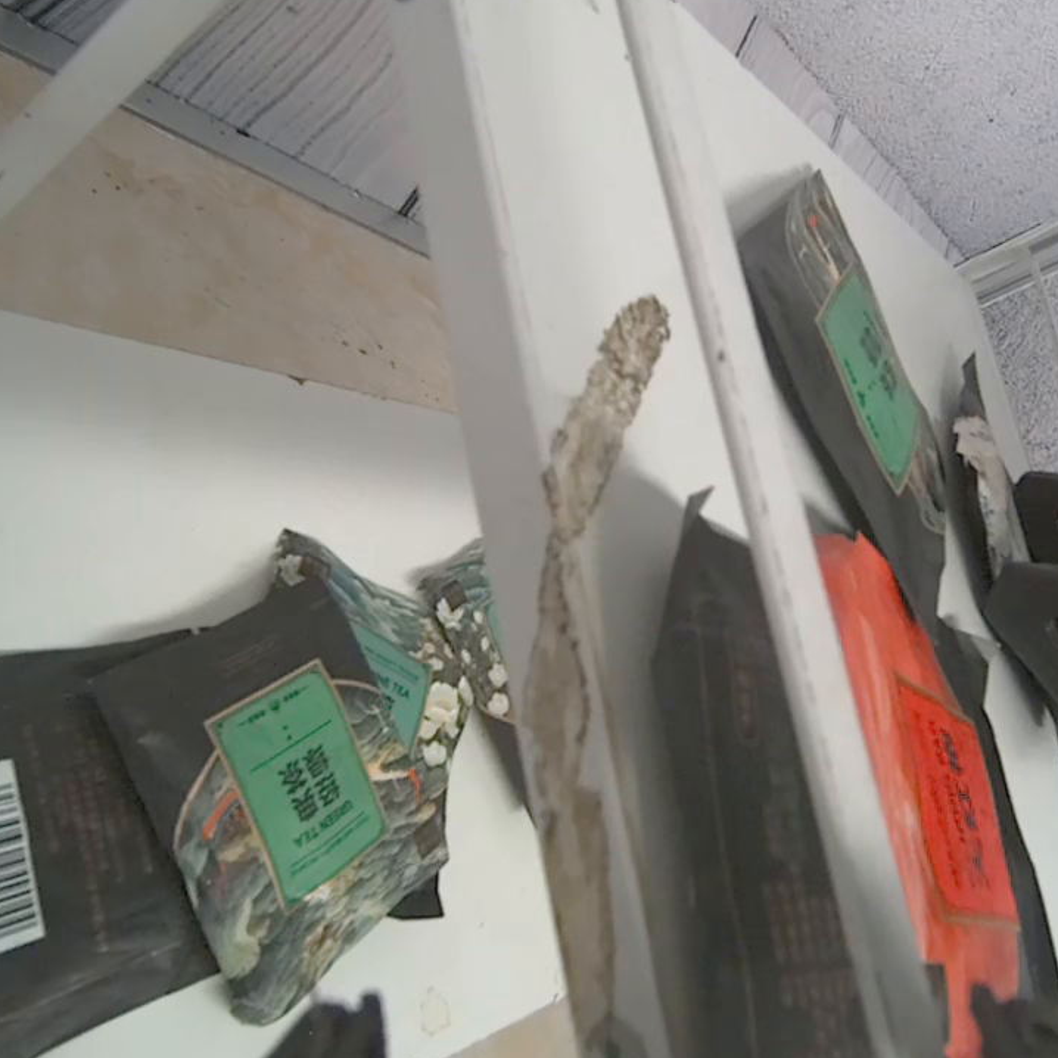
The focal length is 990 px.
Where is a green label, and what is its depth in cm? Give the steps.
Position in the image: (285, 737)
Edges: (265, 690), (341, 869)
Size in the image = √((341 − 265)² + (869 − 690)²) = 194 px
Actual size ≈ 4.8 cm
Depth = focal length × actual size ÷ size in the image = 990 × 4.8 ÷ 194 = 24.5 cm
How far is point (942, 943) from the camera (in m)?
0.143
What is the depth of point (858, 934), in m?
0.084
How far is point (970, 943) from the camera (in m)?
0.153
